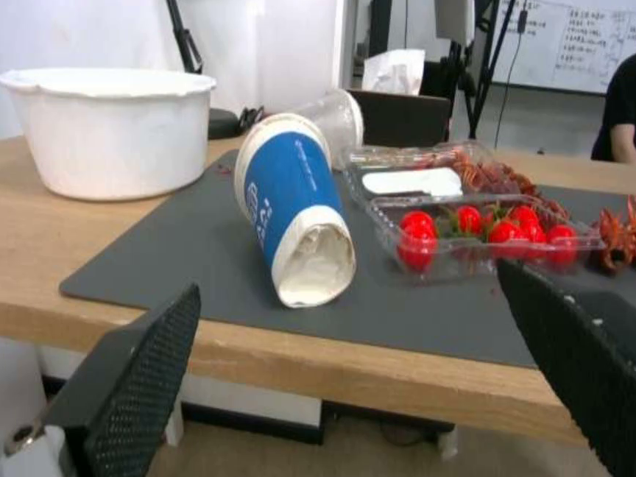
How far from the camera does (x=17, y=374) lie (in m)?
1.099

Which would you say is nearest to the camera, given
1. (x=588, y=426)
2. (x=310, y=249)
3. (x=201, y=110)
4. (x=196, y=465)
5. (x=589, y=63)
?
(x=588, y=426)

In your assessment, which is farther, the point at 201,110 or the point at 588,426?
the point at 201,110

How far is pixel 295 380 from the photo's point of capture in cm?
22.1

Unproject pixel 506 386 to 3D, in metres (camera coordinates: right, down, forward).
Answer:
(0.110, 0.064, 0.205)

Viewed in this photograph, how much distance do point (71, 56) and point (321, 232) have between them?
91.4cm

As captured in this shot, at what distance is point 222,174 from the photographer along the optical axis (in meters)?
0.503

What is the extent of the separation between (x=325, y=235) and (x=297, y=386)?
7.7 cm

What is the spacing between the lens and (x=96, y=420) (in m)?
0.068

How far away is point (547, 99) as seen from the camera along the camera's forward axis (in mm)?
2389

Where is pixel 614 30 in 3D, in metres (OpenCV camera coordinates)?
(1.721, -0.906, 2.076)

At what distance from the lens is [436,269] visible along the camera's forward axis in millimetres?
294

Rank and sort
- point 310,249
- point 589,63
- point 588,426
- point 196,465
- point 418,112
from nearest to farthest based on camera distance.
point 588,426
point 310,249
point 418,112
point 196,465
point 589,63

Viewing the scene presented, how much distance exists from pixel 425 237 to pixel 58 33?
96.0cm

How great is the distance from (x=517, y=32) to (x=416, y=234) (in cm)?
234.9

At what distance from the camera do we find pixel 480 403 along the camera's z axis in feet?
0.662

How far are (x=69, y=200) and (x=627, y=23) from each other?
109.92 inches

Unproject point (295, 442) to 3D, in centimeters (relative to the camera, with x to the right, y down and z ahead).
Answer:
(-7.3, 50.2, 115.5)

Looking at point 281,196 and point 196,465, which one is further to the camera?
point 196,465

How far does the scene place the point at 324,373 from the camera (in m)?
0.216

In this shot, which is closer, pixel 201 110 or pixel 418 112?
pixel 201 110

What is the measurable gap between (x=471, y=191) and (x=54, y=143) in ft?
1.537

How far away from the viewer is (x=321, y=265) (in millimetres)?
253
